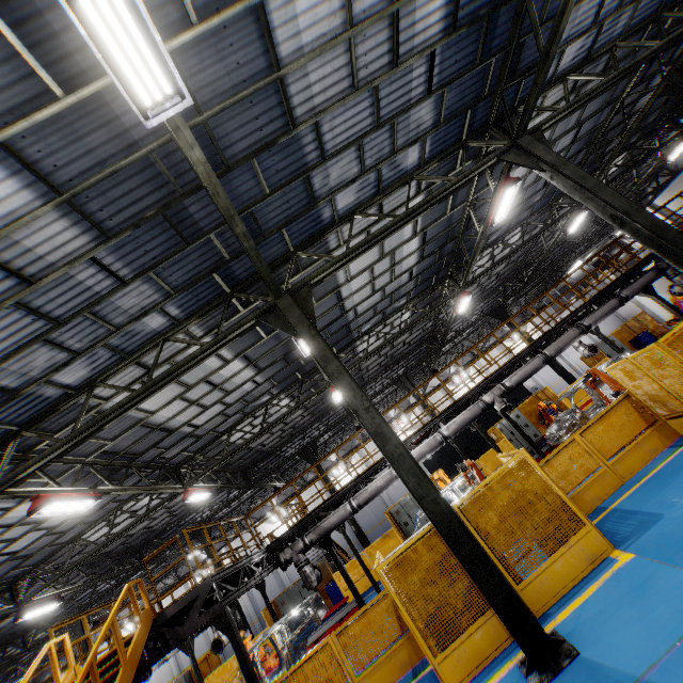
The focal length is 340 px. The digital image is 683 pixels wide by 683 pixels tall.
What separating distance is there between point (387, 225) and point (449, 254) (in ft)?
23.4

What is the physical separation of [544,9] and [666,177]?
28357mm

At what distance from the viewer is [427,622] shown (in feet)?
21.2

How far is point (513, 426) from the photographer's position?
1261 cm

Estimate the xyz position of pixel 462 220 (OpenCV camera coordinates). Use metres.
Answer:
(4.63, -4.63, 13.05)

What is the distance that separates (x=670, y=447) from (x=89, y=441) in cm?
1563

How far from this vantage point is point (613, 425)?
9.09 metres

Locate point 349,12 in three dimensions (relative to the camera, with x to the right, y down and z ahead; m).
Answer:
(0.13, -5.19, 5.38)

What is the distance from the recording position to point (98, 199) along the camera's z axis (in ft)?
17.6

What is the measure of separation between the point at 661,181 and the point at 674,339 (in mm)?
28858

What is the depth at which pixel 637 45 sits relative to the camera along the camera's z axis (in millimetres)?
10000

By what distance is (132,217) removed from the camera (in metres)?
5.88

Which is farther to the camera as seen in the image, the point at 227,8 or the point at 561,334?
the point at 561,334

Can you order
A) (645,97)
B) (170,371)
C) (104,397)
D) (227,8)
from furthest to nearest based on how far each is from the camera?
(645,97)
(104,397)
(170,371)
(227,8)

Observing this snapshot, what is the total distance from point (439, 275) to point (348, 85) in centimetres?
1094

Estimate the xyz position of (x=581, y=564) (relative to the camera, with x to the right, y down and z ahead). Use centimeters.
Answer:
(454, 422, 648)

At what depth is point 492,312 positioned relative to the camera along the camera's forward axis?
23.6 meters

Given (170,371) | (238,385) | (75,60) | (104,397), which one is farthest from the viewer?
(238,385)

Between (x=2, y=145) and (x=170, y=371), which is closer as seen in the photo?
(x=2, y=145)

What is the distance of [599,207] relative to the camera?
812cm

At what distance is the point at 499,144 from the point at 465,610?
11.1 meters

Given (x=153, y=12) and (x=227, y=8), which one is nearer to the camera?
(x=153, y=12)

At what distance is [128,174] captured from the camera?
5.34 metres
